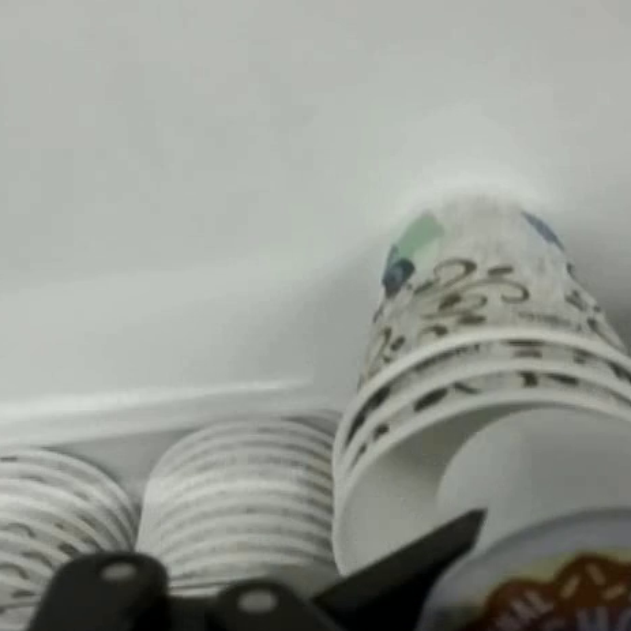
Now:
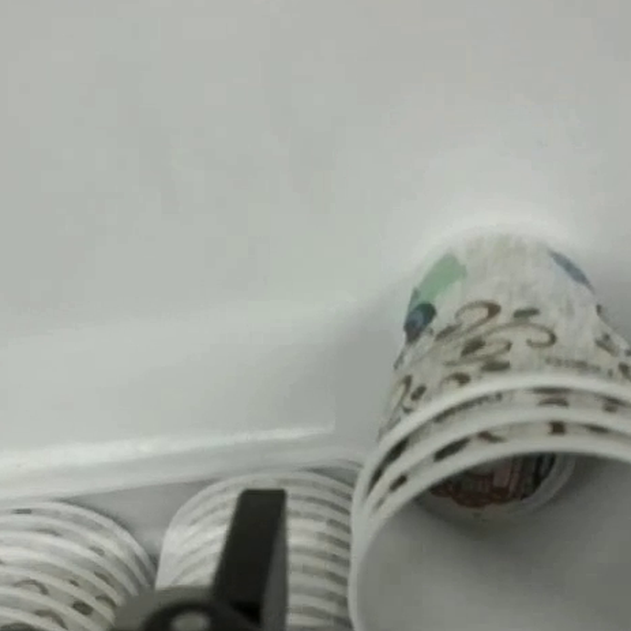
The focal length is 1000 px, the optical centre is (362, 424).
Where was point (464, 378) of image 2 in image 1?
[441, 330]
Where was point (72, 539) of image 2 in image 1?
[57, 485]
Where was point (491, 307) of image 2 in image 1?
[467, 264]
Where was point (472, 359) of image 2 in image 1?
[449, 312]
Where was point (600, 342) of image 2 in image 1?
[570, 299]
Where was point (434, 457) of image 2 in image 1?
[413, 407]
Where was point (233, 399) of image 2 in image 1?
[215, 351]
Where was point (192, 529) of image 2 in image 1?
[174, 475]
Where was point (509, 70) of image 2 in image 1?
[485, 31]
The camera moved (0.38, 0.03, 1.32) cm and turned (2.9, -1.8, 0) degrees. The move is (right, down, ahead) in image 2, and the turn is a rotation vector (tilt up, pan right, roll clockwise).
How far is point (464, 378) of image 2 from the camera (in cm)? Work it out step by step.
In image 1: (441, 330)
Lens distortion: small
Without the rotation = (441, 330) rotated by (-2.9, 1.8, 0) degrees = (472, 381)
Shift in x = 472 − 464 = 8 px, too small to triangulate
Depth ≈ 23.2 cm
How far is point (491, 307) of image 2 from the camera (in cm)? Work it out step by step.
In image 1: (467, 264)
Lens distortion: small
Without the rotation = (467, 264) rotated by (-2.9, 1.8, 0) degrees = (498, 315)
Shift in y = 315 − 307 = 8 px, too small to triangulate
Depth ≈ 26.3 cm
